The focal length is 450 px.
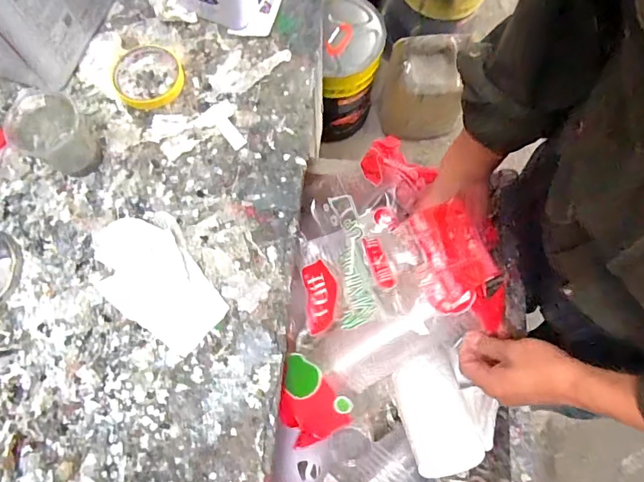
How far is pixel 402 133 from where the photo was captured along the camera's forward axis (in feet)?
4.432

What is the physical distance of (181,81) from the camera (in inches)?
22.32

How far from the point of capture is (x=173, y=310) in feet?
1.581

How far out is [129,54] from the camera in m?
0.571

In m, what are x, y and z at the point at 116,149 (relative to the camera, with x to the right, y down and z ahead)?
(-0.245, -0.108, 0.539)

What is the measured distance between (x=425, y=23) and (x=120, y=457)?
4.239ft

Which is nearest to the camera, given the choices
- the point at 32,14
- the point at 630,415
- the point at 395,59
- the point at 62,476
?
the point at 630,415

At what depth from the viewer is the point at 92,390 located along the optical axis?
1.510 feet

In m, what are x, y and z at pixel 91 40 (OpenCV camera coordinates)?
(-0.294, -0.255, 0.581)

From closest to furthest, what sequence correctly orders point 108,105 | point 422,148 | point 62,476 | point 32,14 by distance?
point 62,476 → point 32,14 → point 108,105 → point 422,148

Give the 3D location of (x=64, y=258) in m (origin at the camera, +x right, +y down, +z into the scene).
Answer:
(-0.286, 0.020, 0.498)

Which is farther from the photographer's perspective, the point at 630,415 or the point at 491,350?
the point at 491,350

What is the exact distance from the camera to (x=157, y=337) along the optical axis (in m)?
0.475

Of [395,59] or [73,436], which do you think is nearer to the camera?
[73,436]

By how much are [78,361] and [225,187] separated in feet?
0.806

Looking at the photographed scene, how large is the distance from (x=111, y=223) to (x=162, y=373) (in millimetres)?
173

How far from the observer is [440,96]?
1.217 m

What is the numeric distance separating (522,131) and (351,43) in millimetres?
845

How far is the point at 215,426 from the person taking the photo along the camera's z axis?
1.501ft

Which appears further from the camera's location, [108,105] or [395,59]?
[395,59]

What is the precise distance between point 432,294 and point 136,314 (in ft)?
1.036

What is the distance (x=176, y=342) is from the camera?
0.474 meters

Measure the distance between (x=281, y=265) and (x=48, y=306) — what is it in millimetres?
255
